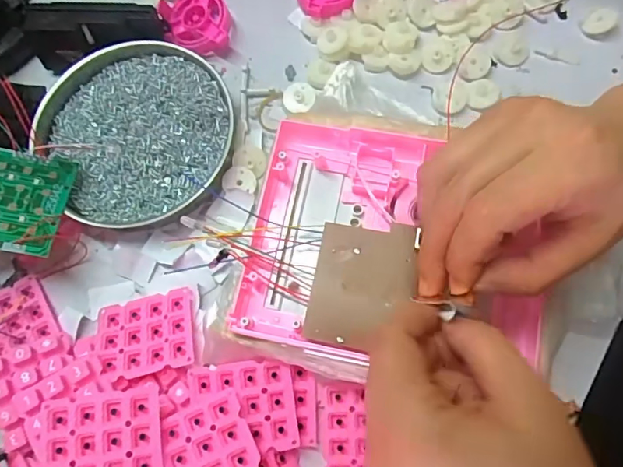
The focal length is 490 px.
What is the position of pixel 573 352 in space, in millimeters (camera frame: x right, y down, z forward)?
(155, 70, 291)

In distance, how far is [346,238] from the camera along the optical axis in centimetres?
28.2

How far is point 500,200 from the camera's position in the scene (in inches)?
7.67

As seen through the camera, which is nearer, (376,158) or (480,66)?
(376,158)

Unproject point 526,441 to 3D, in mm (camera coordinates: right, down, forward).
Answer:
(75, 73, 173)

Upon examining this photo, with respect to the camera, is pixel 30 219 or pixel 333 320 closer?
pixel 333 320

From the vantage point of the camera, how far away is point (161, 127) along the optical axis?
1.132 ft

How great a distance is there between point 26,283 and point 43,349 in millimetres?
53

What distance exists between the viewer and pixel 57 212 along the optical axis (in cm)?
31.2

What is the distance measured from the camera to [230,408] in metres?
0.273

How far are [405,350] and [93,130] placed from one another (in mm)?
269

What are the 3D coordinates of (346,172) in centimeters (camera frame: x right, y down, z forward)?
(2.2, -3.8, 30.4)

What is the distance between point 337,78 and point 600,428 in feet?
1.079

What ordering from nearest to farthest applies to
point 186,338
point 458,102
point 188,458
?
1. point 188,458
2. point 186,338
3. point 458,102

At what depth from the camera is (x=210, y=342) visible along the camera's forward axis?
0.292 meters

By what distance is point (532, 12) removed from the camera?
35.2 centimetres

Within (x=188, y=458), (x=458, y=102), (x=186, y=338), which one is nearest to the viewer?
(x=188, y=458)

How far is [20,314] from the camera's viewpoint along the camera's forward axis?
1.029ft

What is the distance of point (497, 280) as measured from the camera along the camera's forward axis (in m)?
0.214

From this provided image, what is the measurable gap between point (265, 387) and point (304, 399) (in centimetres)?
2.6

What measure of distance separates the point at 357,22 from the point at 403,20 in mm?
34

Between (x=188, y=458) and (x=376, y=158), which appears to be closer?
(x=188, y=458)

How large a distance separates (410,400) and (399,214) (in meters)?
0.131
